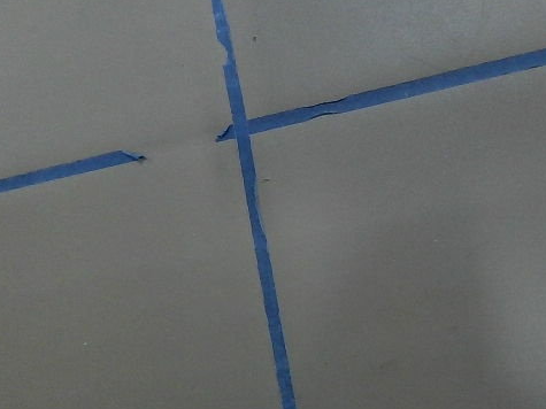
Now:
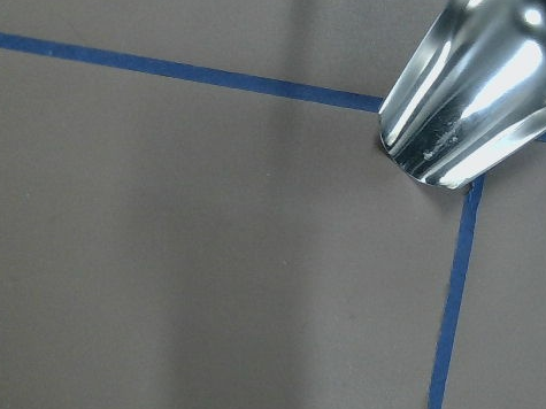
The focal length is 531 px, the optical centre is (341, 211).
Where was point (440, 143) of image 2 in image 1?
out of view
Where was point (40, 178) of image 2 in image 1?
[442, 219]
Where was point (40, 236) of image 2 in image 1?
[463, 276]
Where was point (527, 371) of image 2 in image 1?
out of view
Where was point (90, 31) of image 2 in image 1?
[439, 57]
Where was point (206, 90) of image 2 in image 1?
out of view
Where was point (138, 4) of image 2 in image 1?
[478, 9]
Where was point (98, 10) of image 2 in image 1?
[439, 34]
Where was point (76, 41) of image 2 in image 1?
[428, 72]
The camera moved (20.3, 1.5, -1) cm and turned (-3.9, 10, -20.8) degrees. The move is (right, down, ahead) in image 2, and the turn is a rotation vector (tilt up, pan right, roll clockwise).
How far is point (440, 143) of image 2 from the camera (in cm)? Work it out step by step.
Same point in image 1: out of view, so can't triangulate
Depth by eye ≈ 32.6 cm
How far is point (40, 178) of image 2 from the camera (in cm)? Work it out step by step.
Same point in image 1: (442, 219)
Lens distortion: small
Without the rotation = (442, 219) rotated by (3.9, -10, 20.8) degrees = (347, 202)
Shift in x = 347 − 40 = 307 px
Pixels from centre = 347 − 341 = 6 px
Depth = (focal length × move right − pixels from centre × move ahead) ÷ shift = (531 × 20.3 − 6 × (-1)) ÷ 307 = (10779.3 − (-6)) ÷ 307 = 10785.3 ÷ 307 = 35.1 cm
